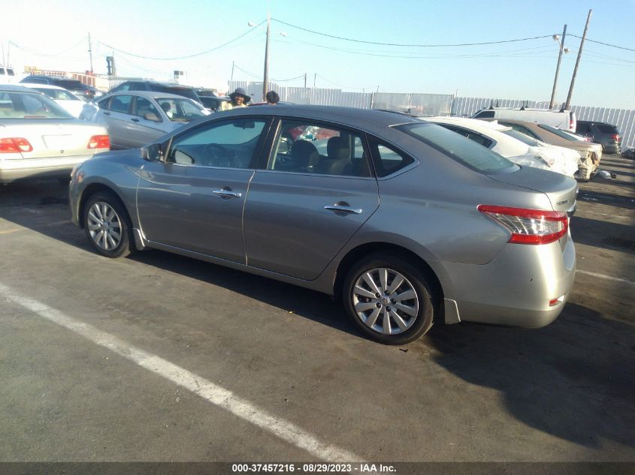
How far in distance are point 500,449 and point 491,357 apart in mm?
1046

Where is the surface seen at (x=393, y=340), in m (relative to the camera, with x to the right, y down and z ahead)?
(0.56, 0.76, 3.62)

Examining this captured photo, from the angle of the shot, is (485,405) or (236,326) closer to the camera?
(485,405)

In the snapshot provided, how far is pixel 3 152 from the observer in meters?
6.44

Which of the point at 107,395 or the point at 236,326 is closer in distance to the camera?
the point at 107,395

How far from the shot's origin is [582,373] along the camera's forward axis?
11.2 feet

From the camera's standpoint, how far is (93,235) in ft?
17.0

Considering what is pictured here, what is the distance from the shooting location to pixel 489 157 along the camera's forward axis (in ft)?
13.1

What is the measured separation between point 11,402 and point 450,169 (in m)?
3.05

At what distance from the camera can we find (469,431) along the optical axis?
277 centimetres

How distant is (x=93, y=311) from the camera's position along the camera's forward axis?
12.9 ft

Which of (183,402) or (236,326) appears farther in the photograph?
(236,326)

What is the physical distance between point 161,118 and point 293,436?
8.64m

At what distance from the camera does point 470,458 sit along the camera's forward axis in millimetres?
2561

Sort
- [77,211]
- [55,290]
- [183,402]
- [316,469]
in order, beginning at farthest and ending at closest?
[77,211]
[55,290]
[183,402]
[316,469]

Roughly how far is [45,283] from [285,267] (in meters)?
2.24

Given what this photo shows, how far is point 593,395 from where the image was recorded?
3150 millimetres

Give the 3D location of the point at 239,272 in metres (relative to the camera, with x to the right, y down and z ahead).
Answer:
(-0.79, 0.36, 4.98)

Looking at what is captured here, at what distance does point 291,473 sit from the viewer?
7.89ft

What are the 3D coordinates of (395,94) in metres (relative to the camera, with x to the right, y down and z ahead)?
(4.75, -8.67, 29.97)

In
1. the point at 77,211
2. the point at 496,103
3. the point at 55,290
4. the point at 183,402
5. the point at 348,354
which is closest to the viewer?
the point at 183,402

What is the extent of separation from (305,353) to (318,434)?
877 millimetres

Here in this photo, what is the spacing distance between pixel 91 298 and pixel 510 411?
3347 millimetres
